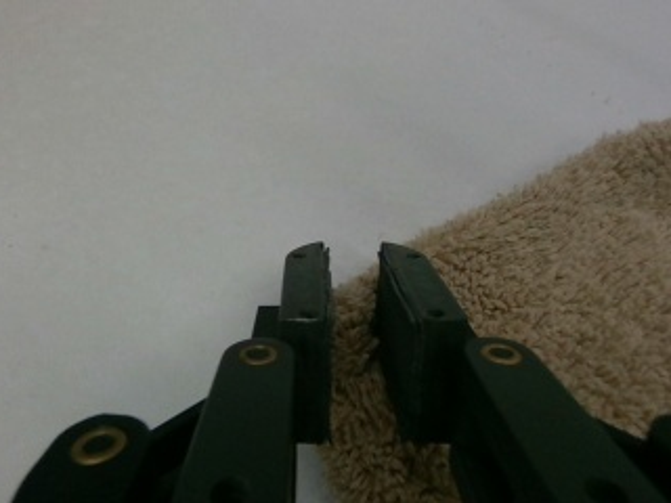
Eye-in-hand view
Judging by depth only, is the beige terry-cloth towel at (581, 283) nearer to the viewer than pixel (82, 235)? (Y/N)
Y

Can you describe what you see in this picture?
My black gripper fingers are positioned over the edge of a fluffy tan towel lying on a plain white surface.

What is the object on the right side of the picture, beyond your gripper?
A tan, fluffy towel

